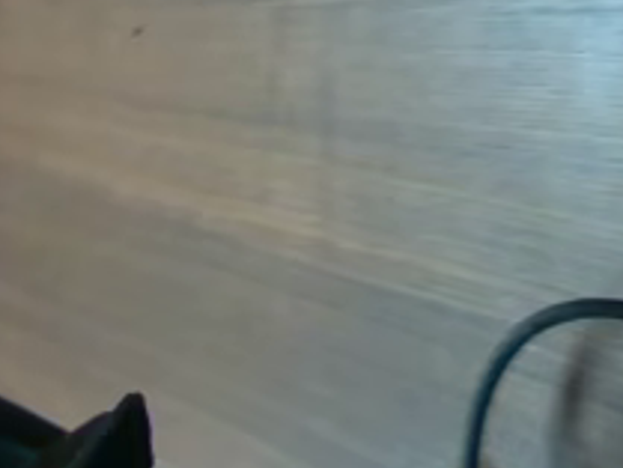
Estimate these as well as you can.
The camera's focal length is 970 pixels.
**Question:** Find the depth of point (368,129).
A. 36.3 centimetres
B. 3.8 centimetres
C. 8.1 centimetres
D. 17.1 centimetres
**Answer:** A.

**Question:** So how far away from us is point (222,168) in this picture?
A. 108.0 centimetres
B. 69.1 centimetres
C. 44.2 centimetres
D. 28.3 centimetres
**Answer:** C.

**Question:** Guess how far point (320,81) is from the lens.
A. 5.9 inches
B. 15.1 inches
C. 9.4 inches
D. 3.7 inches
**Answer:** B.

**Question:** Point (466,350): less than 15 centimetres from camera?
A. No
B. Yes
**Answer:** A.

